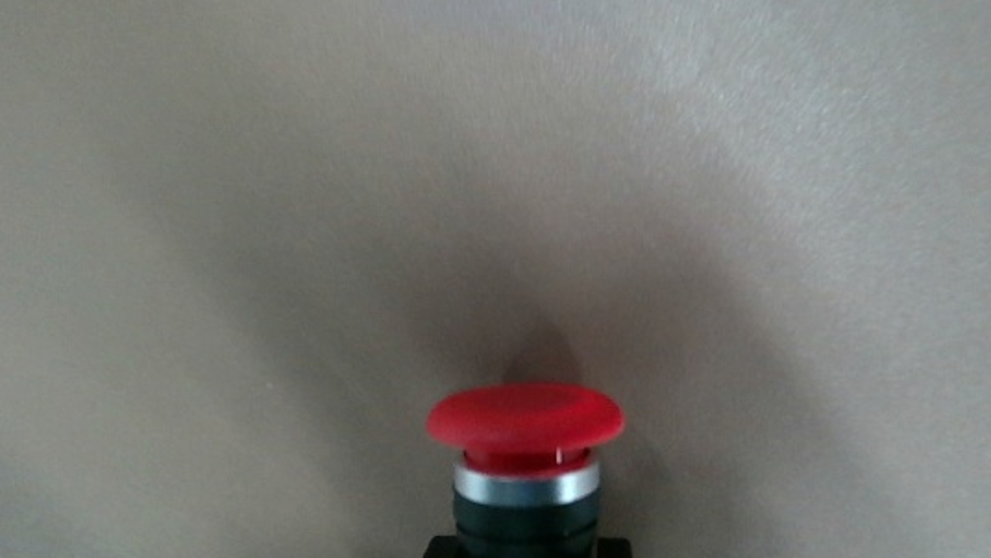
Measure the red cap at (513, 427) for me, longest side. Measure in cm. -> ~3.8 cm
